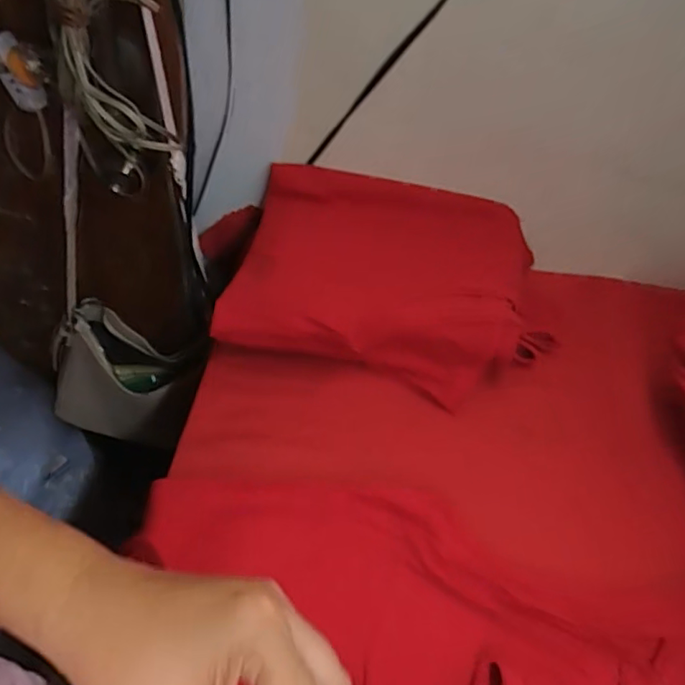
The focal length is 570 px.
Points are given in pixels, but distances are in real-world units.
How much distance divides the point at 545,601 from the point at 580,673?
5.9 centimetres

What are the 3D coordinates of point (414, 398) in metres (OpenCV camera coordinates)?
(0.083, 0.064, 0.658)

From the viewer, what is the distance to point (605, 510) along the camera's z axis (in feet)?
1.90

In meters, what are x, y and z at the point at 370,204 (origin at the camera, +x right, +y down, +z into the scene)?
(0.037, -0.187, 0.774)

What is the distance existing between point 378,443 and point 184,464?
0.659 feet

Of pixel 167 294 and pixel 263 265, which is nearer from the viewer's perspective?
pixel 263 265

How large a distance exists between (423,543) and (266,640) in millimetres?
324

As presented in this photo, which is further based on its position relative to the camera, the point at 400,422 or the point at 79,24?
the point at 400,422

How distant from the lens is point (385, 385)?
662 mm

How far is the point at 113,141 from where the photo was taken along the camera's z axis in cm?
59.4

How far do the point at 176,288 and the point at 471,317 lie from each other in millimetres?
441

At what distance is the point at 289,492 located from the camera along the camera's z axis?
1.817 ft

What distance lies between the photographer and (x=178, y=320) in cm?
86.7

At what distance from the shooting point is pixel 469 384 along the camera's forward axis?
0.66 meters

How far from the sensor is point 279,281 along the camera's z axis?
0.66 m

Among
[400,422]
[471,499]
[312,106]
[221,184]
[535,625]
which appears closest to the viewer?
[535,625]

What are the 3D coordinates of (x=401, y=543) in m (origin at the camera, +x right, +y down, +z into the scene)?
(0.055, 0.189, 0.536)

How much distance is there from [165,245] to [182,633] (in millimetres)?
662

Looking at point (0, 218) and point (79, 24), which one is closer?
point (79, 24)

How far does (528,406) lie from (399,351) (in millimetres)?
162

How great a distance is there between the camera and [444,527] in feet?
1.80

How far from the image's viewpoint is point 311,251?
2.213 feet

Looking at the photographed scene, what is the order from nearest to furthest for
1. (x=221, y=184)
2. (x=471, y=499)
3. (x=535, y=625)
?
(x=535, y=625)
(x=471, y=499)
(x=221, y=184)
